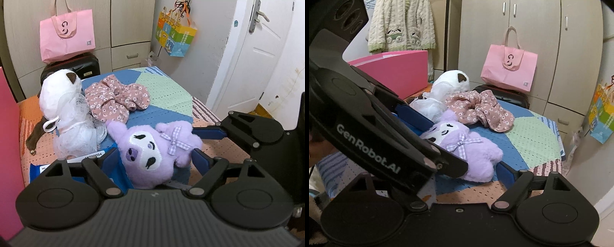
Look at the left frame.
**How far is the pink tote bag at x=67, y=34 from the colourful gift bag at x=175, y=34 (centimetres)? No need to be exact.**
The direct distance between the pink tote bag at x=67, y=34 and the colourful gift bag at x=175, y=34 works out to 58 cm.

**Distance, the pink floral scrunchie at x=118, y=99 to point x=234, y=109 (centimetres)? No need to be exact.**
The straight-line distance between the pink floral scrunchie at x=118, y=99 and point x=234, y=109 is 111 cm.

**Which one is closer up, the colourful gift bag at x=175, y=34 or point x=182, y=79?**
Measured from the camera, the closer of the colourful gift bag at x=175, y=34 and point x=182, y=79 is the colourful gift bag at x=175, y=34.

**How distant is the purple plush toy at x=150, y=150 from the black suitcase at x=84, y=66 (centimetres)? No need to be exact.**
Going straight from the black suitcase at x=84, y=66 to the purple plush toy at x=150, y=150 covers 69 cm.

